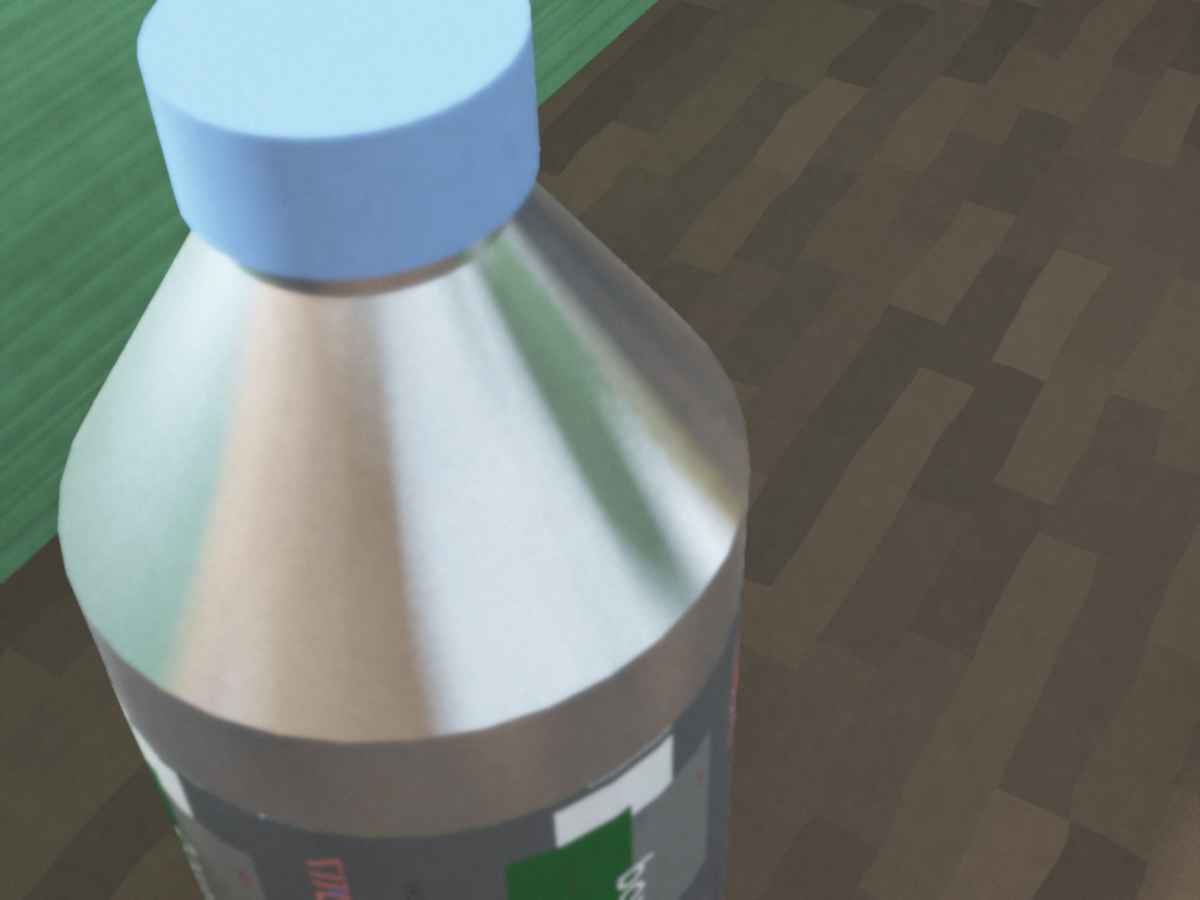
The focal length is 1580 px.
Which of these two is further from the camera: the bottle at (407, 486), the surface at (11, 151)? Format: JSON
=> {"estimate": "surface at (11, 151)"}
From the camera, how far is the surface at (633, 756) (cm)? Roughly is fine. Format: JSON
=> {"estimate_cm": 15}
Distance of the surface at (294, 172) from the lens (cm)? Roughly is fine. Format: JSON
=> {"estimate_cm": 11}
